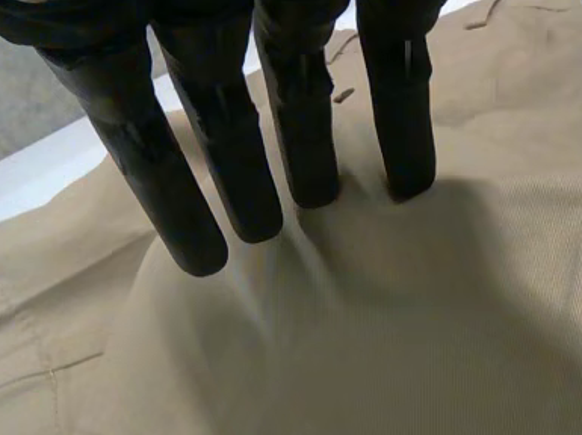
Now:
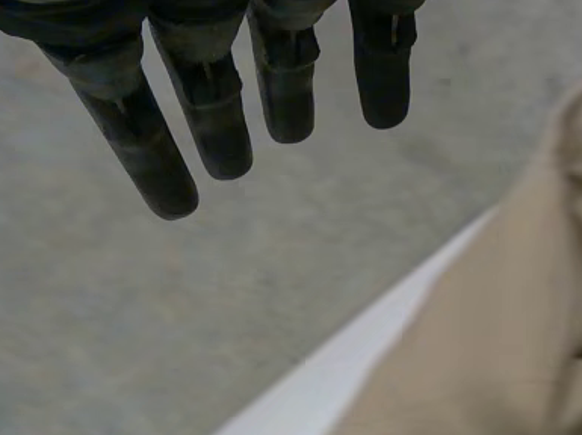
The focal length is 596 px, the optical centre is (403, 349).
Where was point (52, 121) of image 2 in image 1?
out of view
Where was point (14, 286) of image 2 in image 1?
out of view
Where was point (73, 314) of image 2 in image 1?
out of view
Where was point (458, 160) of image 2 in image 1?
out of view
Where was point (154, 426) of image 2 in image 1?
out of view
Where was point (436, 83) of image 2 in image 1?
out of view
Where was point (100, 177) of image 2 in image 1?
out of view
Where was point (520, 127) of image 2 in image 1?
out of view
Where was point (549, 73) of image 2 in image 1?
out of view
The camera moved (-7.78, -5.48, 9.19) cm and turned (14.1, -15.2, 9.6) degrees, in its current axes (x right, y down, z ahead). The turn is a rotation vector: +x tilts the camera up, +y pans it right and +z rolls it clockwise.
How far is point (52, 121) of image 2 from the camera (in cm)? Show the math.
In image 1: out of view, so can't triangulate
Depth: about 58.3 cm
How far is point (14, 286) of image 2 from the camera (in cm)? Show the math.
In image 1: out of view, so can't triangulate
Depth: about 60.9 cm
